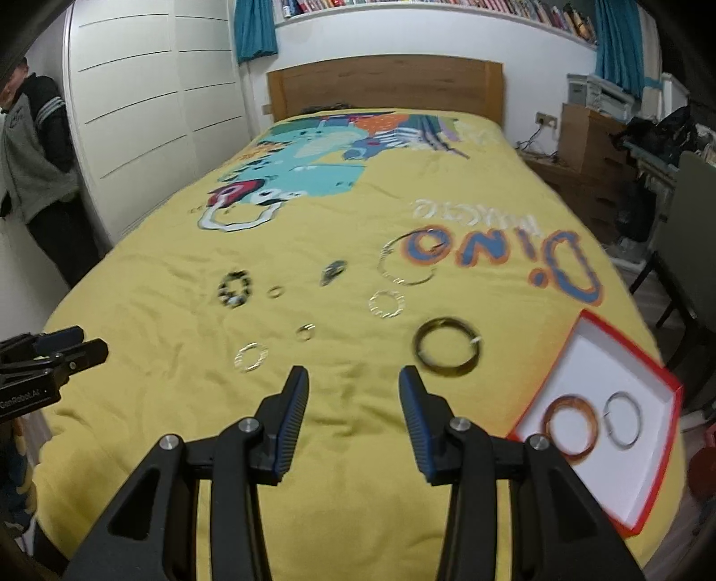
How far into the scene is pixel (471, 381), counting from the camera? (Unit: centimeters) Just the number.
25.1
I need to know: is pixel (394, 386) over 55 cm from the camera? Yes or no?
No
What's the depth to pixel (313, 197)? (Unit: centimeters) Just the number.
60.3
Estimate the distance from the camera to pixel (360, 233). (Unit: centimeters) Just the number.
46.2
